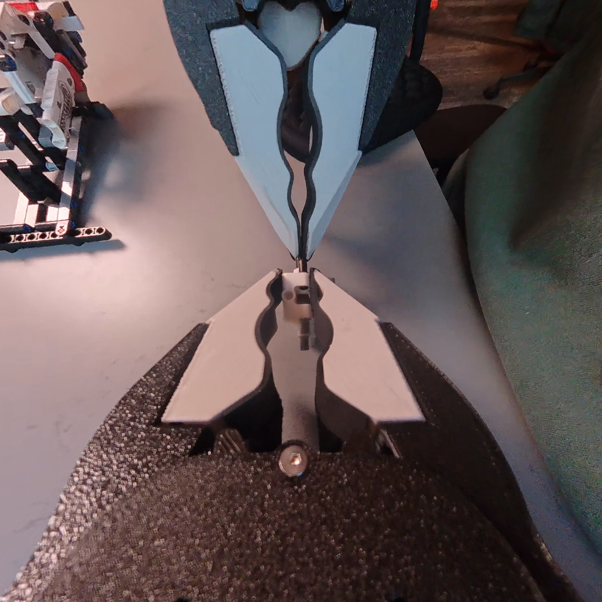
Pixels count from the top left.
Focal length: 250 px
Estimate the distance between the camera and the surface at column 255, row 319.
Depth: 97 mm.
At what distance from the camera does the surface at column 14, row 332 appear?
The surface at column 14, row 332 sits about 169 mm away.
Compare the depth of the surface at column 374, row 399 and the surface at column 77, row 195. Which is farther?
My answer is the surface at column 77, row 195.
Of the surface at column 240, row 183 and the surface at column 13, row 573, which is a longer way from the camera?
The surface at column 240, row 183, it's more distant.
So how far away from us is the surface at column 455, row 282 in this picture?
I'd say 186 mm.
